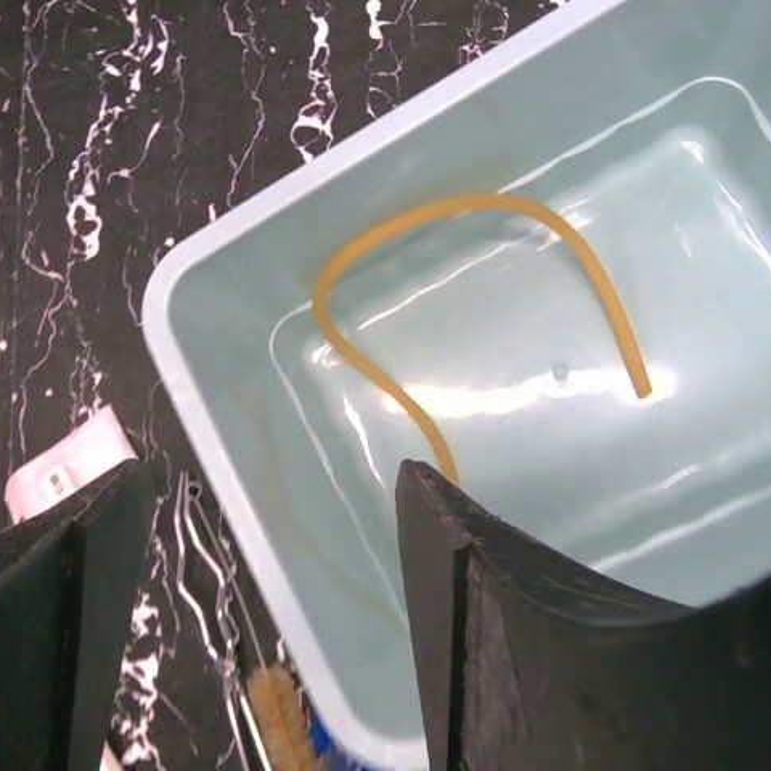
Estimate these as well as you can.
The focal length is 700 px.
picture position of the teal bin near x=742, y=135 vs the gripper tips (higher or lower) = higher
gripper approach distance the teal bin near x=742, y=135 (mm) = 223
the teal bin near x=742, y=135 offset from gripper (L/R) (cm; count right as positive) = 22.1
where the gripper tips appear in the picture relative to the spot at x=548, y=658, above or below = above
